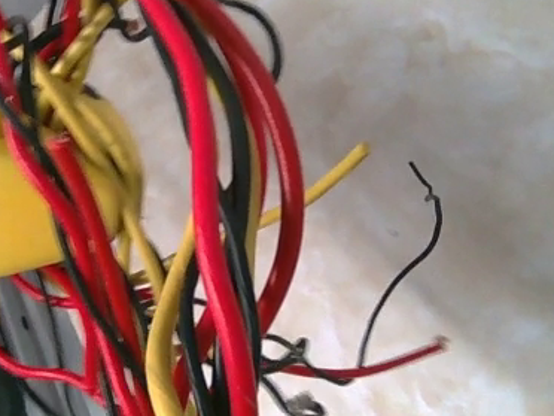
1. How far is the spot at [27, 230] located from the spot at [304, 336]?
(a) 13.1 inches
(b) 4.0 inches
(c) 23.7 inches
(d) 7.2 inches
(d) 7.2 inches
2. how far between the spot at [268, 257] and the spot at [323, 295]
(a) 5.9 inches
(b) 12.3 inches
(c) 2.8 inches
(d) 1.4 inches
(d) 1.4 inches
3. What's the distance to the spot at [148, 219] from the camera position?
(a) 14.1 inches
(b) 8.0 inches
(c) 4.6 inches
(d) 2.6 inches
(a) 14.1 inches
